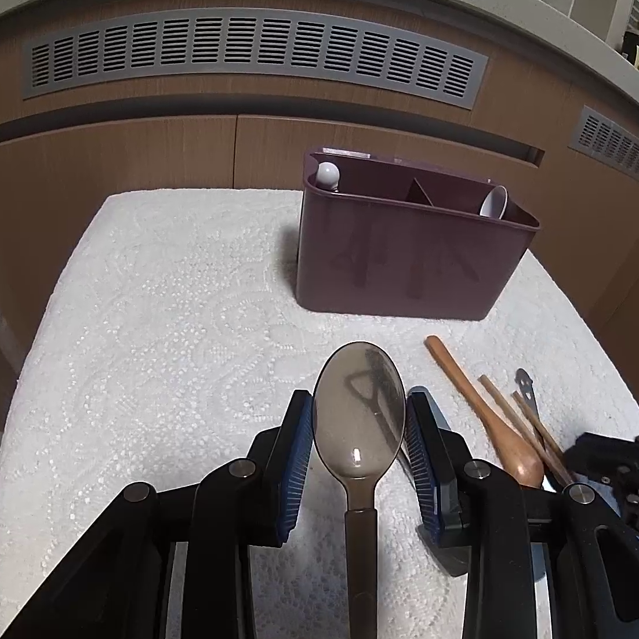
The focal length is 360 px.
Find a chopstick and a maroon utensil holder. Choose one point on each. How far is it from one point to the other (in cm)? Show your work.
Chopstick: at (547, 457), depth ≈ 22.1 cm
Maroon utensil holder: at (402, 242), depth ≈ 24.5 cm
Gap across the image ≈ 19.1 cm
Depth gap = 24.5 - 22.1 = 2.4 cm
Distance = √(gap across the image² + depth gap²) = √(19.1² + 2.4²) = 19.3 cm
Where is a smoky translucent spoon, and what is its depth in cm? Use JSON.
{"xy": [357, 391], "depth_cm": 12.8}
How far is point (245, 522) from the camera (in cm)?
6.2
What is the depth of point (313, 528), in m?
0.165
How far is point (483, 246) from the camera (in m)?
0.256
